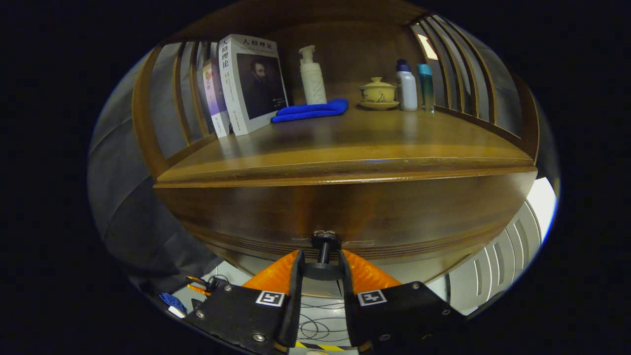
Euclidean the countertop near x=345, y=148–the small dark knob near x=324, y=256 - 0.099 m.
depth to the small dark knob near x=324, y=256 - 0.119 m.
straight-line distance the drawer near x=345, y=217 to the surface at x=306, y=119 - 0.214 m.
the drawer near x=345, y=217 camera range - 0.114 m.
